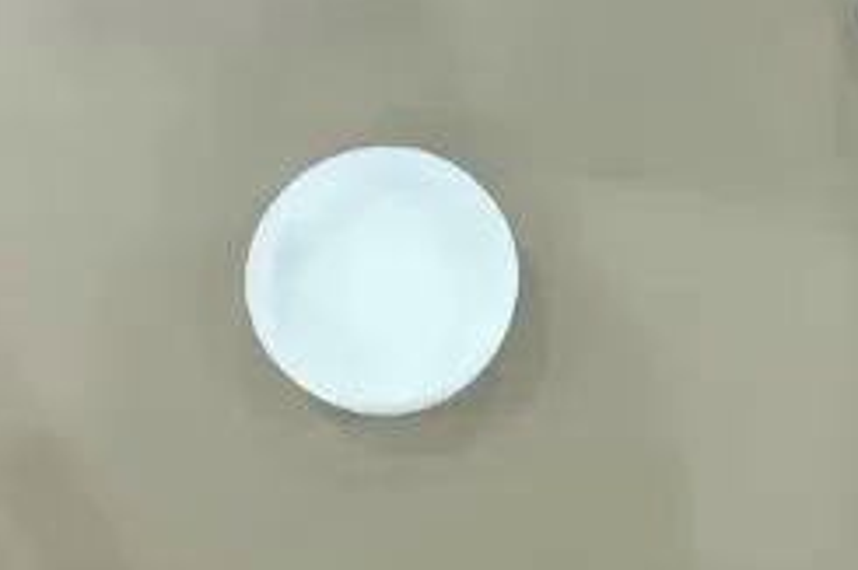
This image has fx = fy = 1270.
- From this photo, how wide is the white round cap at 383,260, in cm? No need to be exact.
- Best guess: 5 centimetres.
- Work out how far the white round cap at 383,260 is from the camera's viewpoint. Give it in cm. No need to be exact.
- That's 25 centimetres.
